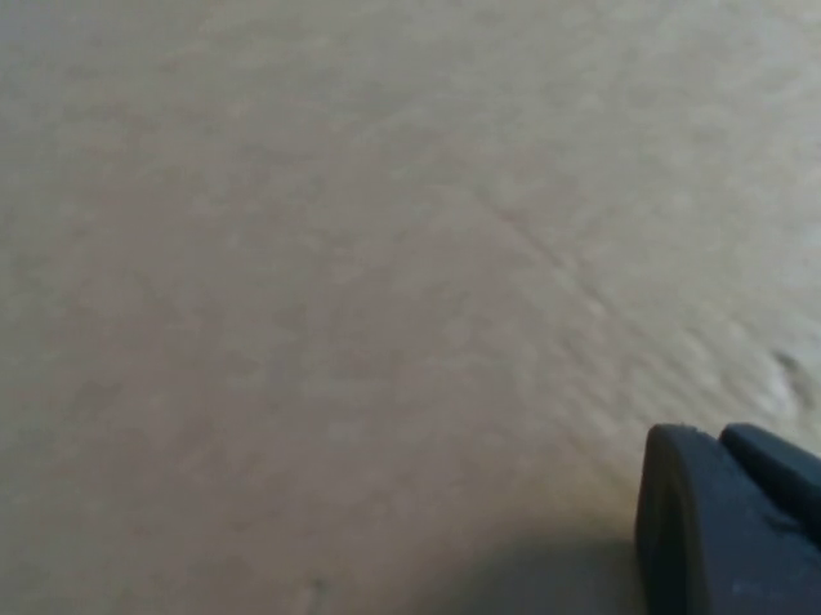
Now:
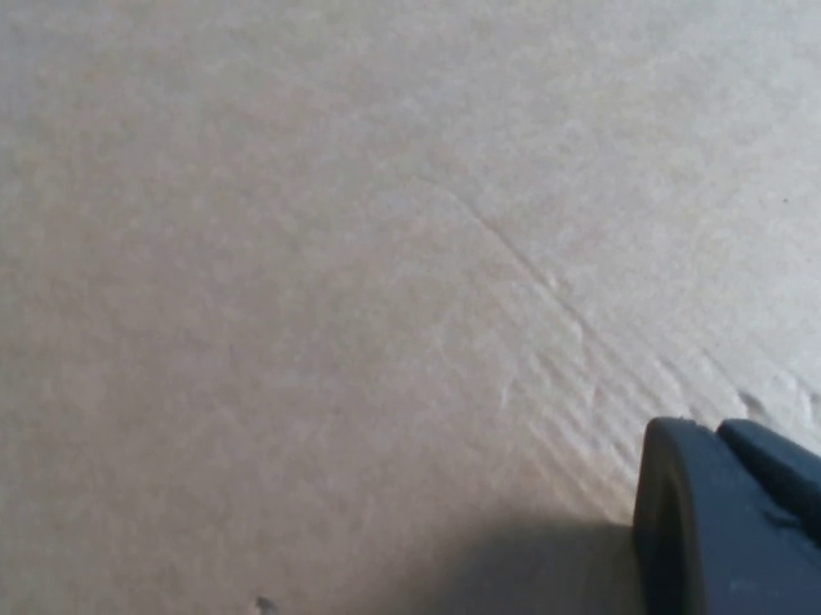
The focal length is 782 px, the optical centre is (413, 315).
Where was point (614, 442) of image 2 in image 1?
[638, 416]
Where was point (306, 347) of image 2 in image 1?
[336, 355]
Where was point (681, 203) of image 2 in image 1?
[701, 167]
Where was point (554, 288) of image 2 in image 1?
[573, 269]
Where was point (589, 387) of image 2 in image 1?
[613, 364]
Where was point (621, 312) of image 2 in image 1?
[642, 285]
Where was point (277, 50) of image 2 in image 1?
[293, 77]
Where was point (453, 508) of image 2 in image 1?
[483, 492]
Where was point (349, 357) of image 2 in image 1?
[377, 360]
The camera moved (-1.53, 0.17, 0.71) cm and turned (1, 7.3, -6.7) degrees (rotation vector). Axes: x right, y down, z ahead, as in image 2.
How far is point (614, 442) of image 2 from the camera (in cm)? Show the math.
In image 1: (638, 416)
Lens distortion: small
With the camera's turn undone = (638, 416) rotated by (-1, -7.3, 6.7) degrees = (520, 446)
Shift in x = 520 − 614 = -94 px
Pixels from centre = 520 − 413 = 107 px
Depth = (focal length × move right − pixels from centre × move ahead) ÷ shift = (782 × (-1.53) − 107 × 0.71) ÷ (-94) = (-1196.46 − 75.97) ÷ (-94) = -1272.43 ÷ (-94) = 13.5 cm
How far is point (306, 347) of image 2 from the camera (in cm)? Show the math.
In image 1: (336, 355)
Lens distortion: small
With the camera's turn undone = (336, 355) rotated by (-1, -7.3, 6.7) degrees = (229, 354)
Shift in x = 229 − 306 = -77 px
Pixels from centre = 229 − 413 = -184 px
Depth = (focal length × move right − pixels from centre × move ahead) ÷ shift = (782 × (-1.53) − (-184) × 0.71) ÷ (-77) = (-1196.46 − (-130.64)) ÷ (-77) = -1065.82 ÷ (-77) = 13.8 cm
